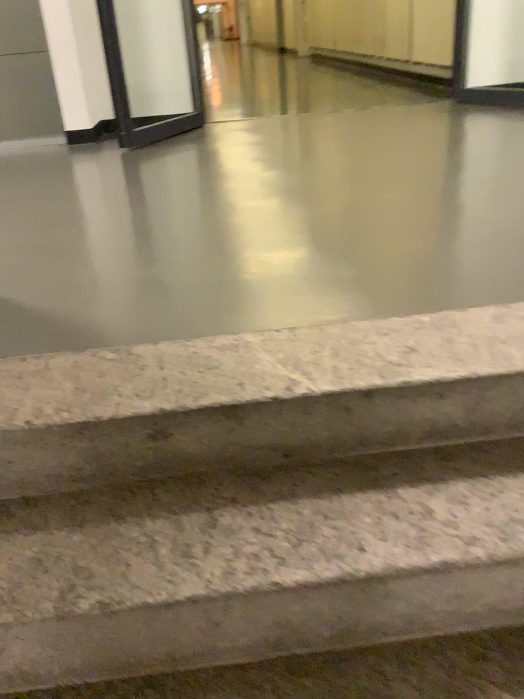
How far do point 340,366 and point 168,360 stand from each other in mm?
373

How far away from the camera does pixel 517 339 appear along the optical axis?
131 cm

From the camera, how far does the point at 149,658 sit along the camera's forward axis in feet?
3.41

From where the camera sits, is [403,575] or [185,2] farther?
[185,2]

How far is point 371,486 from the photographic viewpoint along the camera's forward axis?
1.19 m

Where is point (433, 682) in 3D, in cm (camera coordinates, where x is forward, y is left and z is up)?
(100, -27, -52)

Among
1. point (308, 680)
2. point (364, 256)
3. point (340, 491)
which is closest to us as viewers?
point (308, 680)

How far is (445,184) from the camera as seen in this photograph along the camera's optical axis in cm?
247

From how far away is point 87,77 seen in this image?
4.12 meters

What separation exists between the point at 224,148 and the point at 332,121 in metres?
1.04

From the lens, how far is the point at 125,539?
3.61ft

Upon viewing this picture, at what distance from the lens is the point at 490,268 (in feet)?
5.49

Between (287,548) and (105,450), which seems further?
(105,450)

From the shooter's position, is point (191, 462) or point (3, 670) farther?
point (191, 462)

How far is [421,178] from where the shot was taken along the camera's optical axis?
8.50ft

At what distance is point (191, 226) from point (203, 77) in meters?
2.76

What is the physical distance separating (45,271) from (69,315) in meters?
0.41

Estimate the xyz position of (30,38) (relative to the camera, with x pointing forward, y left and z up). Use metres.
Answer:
(4.00, 1.49, 2.00)

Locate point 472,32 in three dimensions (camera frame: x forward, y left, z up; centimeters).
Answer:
(447, -151, 228)

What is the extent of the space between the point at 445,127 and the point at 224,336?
280 cm

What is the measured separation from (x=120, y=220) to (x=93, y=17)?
234cm

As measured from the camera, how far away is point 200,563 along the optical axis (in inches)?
40.9

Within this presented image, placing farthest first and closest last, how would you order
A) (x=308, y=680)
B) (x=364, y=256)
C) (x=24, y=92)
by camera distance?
(x=24, y=92), (x=364, y=256), (x=308, y=680)
